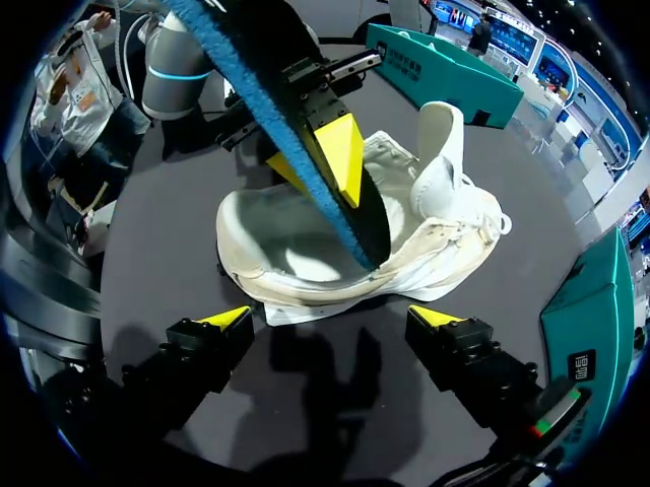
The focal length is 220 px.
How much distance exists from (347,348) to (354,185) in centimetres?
15.3

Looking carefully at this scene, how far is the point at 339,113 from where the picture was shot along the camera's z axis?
0.09m

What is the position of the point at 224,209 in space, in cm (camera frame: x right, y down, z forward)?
(-5.0, -1.2, 9.6)

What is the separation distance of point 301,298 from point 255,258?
0.04 m

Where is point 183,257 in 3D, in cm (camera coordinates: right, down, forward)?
(-16.7, 2.6, 20.9)

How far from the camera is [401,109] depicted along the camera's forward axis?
36.2 cm

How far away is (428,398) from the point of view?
15.0 centimetres

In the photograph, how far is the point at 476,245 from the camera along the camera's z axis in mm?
168

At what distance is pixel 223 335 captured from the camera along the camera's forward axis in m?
0.08

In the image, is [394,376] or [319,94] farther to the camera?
[394,376]

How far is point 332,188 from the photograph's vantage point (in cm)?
8.1

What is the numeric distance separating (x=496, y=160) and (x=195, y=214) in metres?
0.53

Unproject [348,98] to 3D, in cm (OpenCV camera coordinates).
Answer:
(4.4, -27.1, 36.8)

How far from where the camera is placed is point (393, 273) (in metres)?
0.12

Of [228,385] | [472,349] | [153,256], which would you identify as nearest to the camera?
[472,349]

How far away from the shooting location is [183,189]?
0.25 m

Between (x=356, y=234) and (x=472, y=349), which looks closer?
(x=472, y=349)

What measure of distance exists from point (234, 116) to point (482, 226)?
0.769ft

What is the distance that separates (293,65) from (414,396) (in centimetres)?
29.6

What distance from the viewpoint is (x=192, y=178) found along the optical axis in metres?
0.26

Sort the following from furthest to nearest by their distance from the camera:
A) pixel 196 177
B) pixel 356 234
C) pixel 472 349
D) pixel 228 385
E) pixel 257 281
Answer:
1. pixel 196 177
2. pixel 228 385
3. pixel 257 281
4. pixel 356 234
5. pixel 472 349

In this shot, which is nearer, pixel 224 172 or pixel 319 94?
pixel 319 94

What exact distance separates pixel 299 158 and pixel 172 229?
0.25 m
